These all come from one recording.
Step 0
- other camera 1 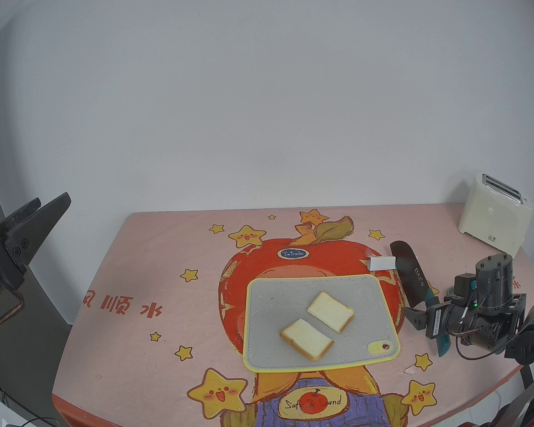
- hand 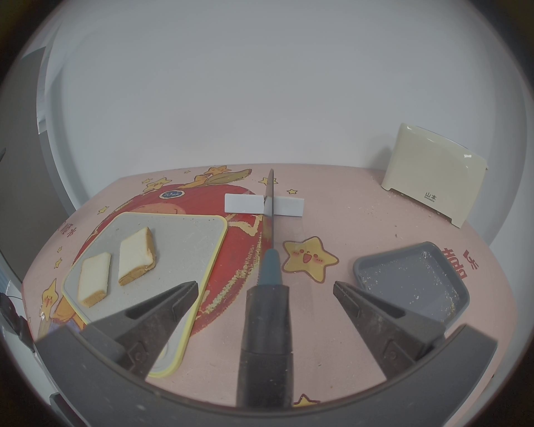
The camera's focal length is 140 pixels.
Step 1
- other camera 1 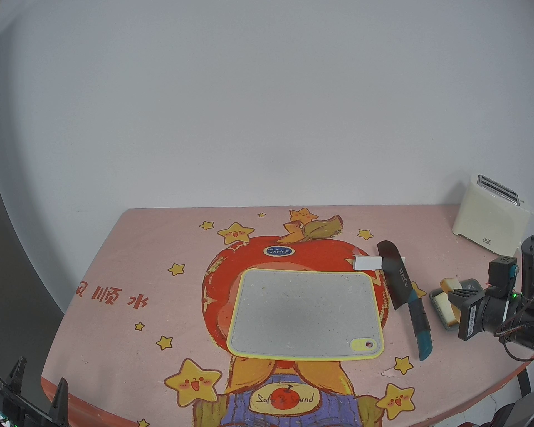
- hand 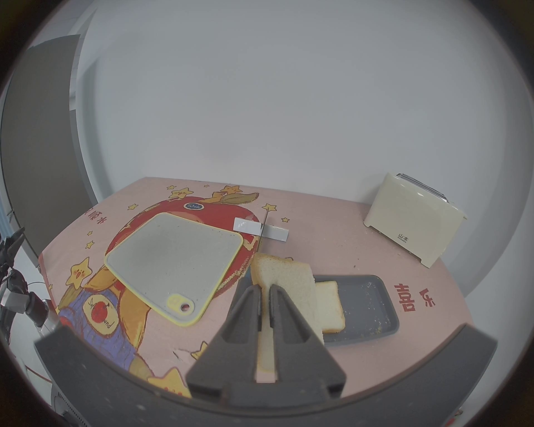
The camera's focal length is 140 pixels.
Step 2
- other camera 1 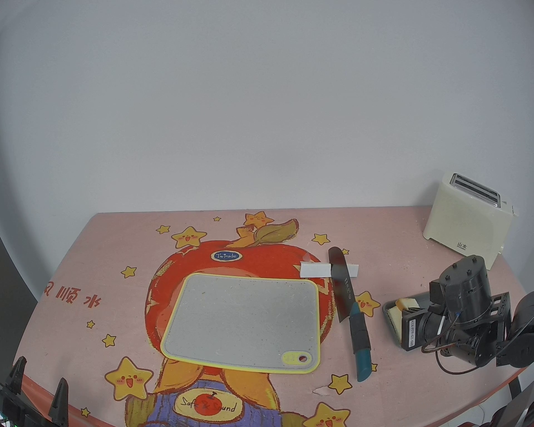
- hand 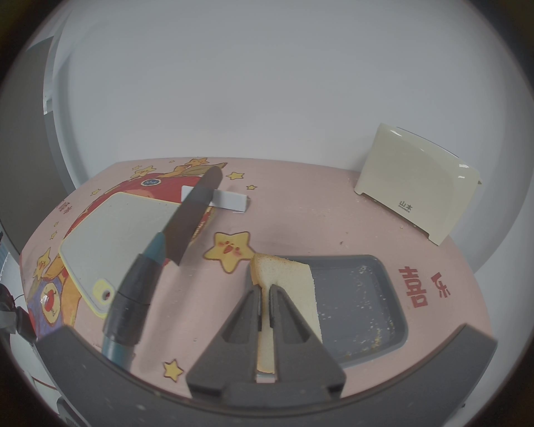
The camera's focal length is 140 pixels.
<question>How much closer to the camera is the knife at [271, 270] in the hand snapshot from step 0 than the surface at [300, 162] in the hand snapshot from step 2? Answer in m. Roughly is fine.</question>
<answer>0.34 m</answer>
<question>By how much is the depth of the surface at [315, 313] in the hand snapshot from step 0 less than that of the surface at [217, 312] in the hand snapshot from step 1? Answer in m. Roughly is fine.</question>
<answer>0.07 m</answer>
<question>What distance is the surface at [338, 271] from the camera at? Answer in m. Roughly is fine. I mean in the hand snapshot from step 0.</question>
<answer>roughly 0.13 m</answer>
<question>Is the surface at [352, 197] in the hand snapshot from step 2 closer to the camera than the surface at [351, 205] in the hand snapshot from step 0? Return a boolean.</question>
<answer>false</answer>
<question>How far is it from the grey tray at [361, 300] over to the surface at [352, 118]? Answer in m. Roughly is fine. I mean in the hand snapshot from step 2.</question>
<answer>roughly 0.42 m</answer>
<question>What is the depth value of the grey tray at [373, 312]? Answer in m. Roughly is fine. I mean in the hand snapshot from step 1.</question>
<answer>roughly 0.16 m</answer>
